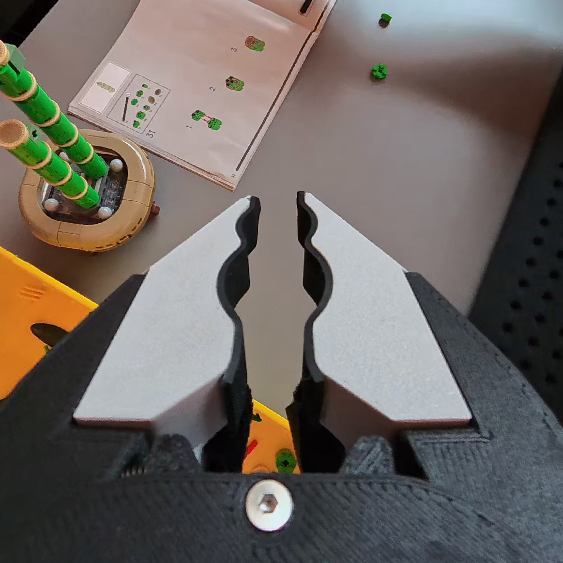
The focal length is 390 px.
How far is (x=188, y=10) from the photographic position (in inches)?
14.33

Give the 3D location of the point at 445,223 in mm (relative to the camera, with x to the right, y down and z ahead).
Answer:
(157, -58, 369)

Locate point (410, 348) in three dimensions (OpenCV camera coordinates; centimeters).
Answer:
(2.5, 1.2, 7.8)

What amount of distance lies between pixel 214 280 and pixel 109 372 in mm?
30

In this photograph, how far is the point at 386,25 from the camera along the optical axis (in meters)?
0.39

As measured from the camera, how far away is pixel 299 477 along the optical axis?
0.06m

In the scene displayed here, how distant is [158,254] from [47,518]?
1.005 feet

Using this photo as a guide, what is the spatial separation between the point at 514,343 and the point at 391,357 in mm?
318

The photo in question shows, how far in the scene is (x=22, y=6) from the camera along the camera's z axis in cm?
36.0

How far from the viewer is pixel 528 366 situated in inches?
13.33

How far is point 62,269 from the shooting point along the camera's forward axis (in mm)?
336

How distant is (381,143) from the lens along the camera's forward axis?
37.4 cm

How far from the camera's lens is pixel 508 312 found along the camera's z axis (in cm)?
34.2

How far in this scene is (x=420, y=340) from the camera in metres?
0.08

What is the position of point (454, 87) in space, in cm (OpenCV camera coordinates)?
(18.3, -20.6, 38.8)
